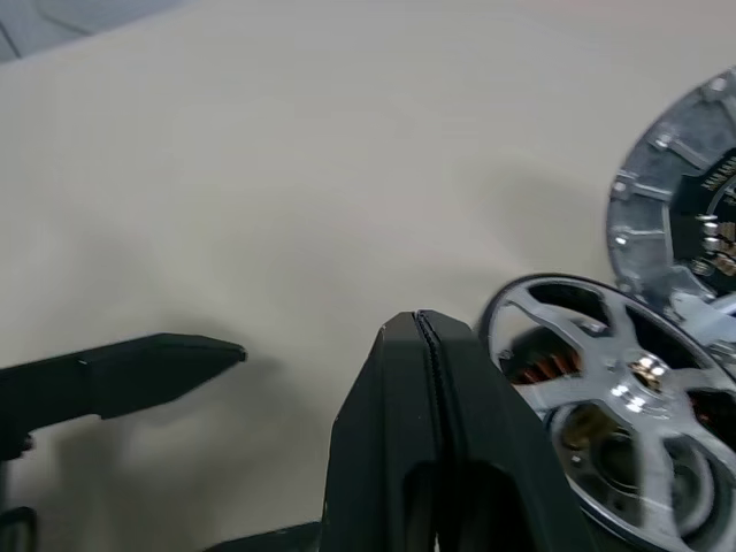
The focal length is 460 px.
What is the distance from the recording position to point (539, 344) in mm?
143

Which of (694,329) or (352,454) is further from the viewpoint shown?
(694,329)

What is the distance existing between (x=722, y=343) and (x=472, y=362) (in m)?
0.12

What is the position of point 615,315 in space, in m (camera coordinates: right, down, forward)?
(0.077, 0.012, 0.137)

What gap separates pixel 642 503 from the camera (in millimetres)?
111

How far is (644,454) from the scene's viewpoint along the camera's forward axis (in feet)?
0.38

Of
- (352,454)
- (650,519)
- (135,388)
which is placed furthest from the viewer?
(135,388)

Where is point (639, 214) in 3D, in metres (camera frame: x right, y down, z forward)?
(0.088, -0.019, 0.142)

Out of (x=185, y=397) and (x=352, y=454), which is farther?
(x=185, y=397)

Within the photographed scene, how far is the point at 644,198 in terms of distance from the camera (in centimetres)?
14.0

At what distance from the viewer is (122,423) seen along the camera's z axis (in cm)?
17.1

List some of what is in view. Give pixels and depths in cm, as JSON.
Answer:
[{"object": "spoked rotor", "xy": [628, 404], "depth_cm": 12.3}]

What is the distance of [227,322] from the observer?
19.9 cm

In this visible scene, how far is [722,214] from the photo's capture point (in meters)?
0.13

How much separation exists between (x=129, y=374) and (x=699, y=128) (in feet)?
0.63

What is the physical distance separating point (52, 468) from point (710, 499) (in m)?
0.20

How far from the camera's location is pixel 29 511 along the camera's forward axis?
14.8 cm

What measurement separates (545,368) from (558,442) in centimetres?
2.2
